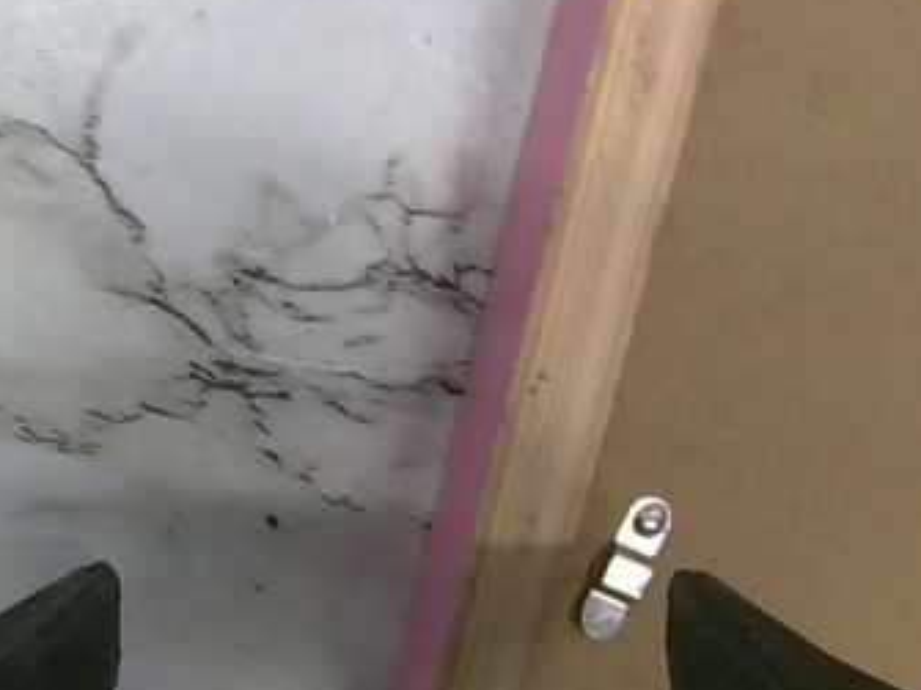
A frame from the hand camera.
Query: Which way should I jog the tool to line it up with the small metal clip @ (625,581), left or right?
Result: Confirmed: right.
